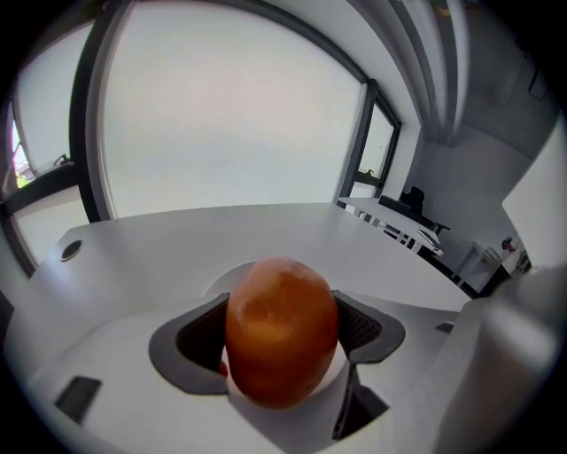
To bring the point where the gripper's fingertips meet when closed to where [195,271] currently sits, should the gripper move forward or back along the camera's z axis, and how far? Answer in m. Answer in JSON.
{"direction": "forward", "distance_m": 0.065}

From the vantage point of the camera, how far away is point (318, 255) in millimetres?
255

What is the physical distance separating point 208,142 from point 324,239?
2.139 ft

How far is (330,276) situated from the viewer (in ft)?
0.704

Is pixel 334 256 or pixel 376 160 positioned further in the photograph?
pixel 376 160

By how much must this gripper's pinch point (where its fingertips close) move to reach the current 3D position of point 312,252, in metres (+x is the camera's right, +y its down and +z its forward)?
(0.049, -0.005, 0.152)

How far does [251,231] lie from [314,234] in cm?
14.8

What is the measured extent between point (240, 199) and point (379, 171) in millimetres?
1742

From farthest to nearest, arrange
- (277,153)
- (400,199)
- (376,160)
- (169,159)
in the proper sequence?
(400,199), (376,160), (277,153), (169,159)

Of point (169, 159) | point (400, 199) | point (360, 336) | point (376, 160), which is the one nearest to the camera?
point (360, 336)

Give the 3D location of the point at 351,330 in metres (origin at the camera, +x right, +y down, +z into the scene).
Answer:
(0.046, 0.070, 0.073)

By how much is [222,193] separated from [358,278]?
0.719m

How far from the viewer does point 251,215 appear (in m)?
0.339

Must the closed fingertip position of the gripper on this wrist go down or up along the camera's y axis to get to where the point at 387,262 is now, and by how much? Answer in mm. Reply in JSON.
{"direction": "down", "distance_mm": 29}

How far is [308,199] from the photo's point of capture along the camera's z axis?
3.515 feet

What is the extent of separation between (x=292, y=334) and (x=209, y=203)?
29.81 inches

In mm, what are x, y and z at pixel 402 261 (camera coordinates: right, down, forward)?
(313, 87, 279)

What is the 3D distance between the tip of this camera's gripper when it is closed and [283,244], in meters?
0.160

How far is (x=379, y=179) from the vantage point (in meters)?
1.426

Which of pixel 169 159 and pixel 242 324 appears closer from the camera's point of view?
pixel 242 324

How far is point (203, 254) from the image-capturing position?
0.676ft

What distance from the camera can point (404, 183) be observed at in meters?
1.301

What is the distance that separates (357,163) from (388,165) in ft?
2.845

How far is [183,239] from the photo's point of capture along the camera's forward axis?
0.222 metres

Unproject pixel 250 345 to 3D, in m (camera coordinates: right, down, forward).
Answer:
(-0.019, 0.069, 0.062)

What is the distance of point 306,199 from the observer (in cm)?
105.4

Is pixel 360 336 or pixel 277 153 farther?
pixel 277 153
